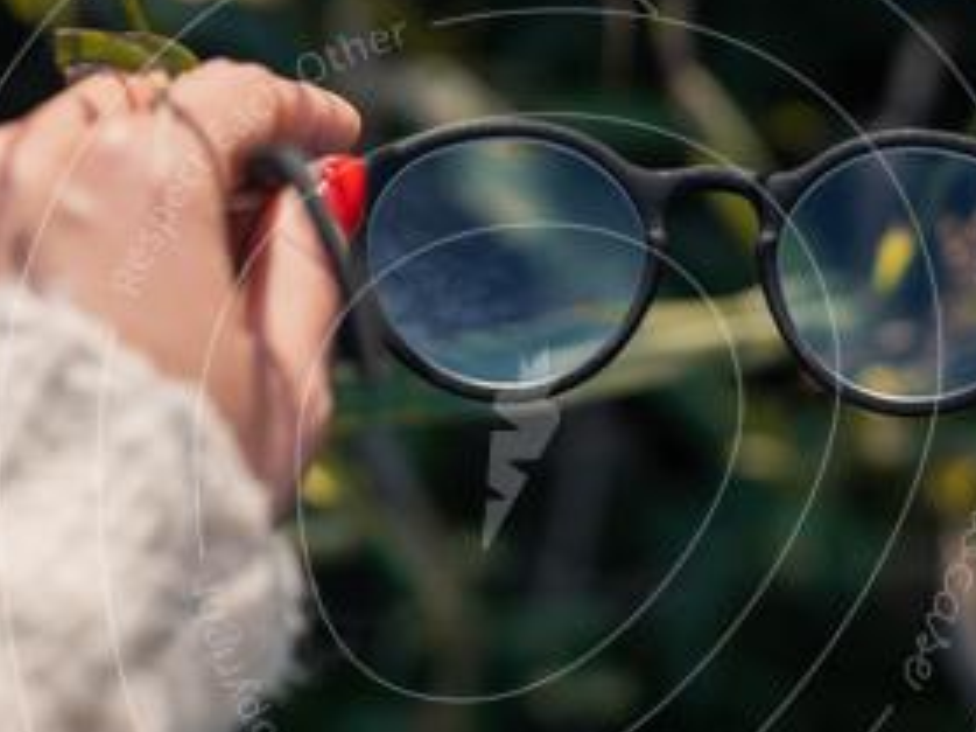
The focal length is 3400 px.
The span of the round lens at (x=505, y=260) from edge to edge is five centimetres.
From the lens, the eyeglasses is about sixty-two centimetres away.
